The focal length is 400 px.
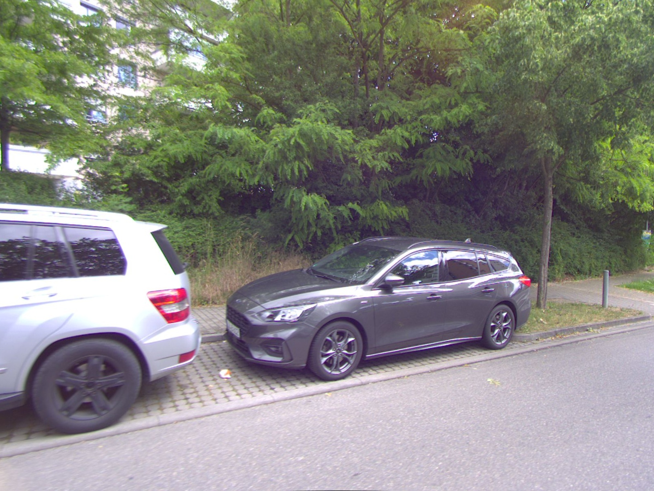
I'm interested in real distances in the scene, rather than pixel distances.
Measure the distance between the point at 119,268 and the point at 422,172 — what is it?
7.72m

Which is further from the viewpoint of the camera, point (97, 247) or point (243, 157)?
point (243, 157)

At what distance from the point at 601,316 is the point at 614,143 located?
308 cm

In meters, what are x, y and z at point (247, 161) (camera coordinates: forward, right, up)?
(9.61, -1.89, 1.90)

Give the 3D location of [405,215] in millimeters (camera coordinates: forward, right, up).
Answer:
(10205, 2001, 727)

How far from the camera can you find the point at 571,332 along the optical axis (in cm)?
647

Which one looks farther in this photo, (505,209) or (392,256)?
(505,209)

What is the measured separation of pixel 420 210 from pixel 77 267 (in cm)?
891

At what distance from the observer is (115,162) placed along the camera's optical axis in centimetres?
865

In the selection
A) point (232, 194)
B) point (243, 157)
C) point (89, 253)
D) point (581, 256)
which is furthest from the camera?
point (581, 256)

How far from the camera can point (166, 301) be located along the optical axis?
3.43 m

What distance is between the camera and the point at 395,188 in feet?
40.0

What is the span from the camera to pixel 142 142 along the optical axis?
9.15m

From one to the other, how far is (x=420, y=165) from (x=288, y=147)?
12.7 ft

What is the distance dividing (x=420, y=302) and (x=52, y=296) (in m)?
3.74

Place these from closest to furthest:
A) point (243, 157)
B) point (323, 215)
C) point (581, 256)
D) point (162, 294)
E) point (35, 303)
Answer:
point (35, 303)
point (162, 294)
point (243, 157)
point (323, 215)
point (581, 256)

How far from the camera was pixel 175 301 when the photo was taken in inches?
145

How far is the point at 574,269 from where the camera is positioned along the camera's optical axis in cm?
1520

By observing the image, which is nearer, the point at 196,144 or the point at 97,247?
the point at 97,247

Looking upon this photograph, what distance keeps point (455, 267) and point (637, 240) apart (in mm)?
19746

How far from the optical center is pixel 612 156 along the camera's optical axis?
8498 millimetres

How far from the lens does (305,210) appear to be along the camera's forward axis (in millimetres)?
8879

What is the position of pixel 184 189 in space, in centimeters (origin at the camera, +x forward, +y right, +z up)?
(925, -323, 122)
